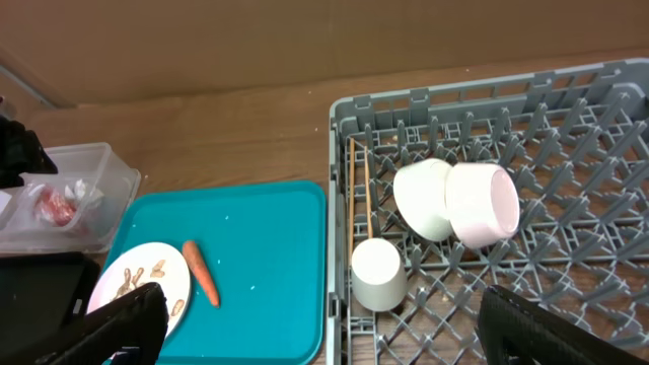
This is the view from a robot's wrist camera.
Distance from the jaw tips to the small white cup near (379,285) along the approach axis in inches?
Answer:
8.6 inches more.
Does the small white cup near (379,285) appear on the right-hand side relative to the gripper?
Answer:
yes
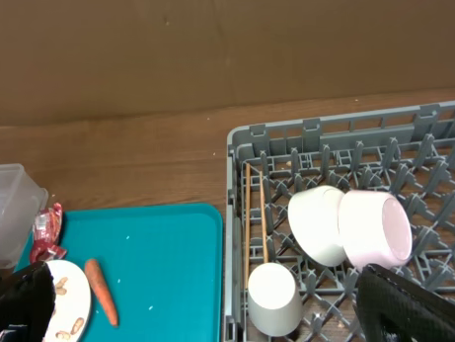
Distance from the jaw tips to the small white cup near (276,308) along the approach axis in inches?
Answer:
7.7 inches more.
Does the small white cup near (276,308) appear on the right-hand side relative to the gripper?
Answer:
yes
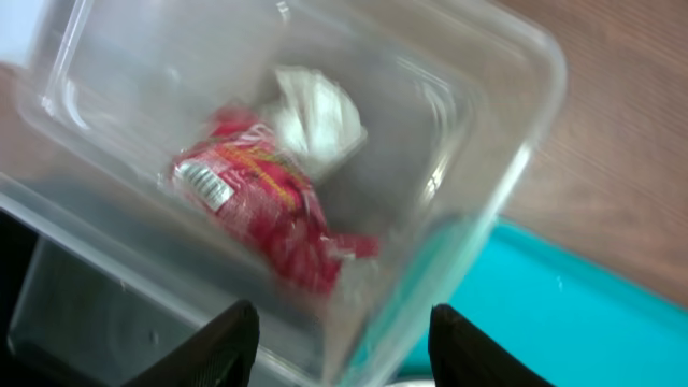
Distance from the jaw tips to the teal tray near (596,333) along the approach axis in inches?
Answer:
4.3 inches more.
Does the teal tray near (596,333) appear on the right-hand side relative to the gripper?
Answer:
yes
